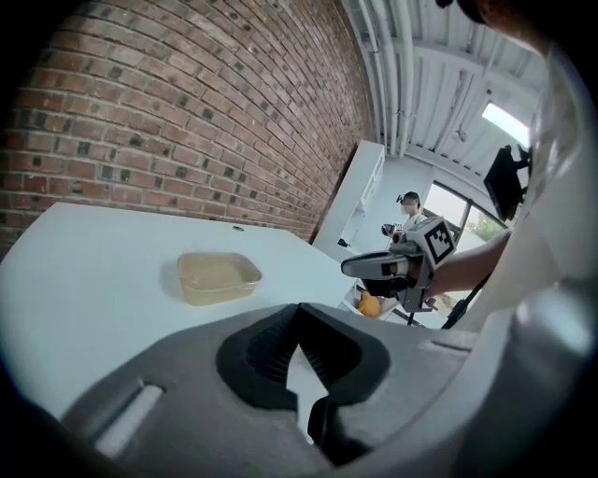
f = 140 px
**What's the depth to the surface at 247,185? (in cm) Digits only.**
67.0

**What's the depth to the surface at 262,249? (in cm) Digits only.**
56.5

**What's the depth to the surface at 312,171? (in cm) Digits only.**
104.4

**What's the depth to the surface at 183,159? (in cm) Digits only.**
38.8

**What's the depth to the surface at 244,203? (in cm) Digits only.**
71.2

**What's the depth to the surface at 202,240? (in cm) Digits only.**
40.9

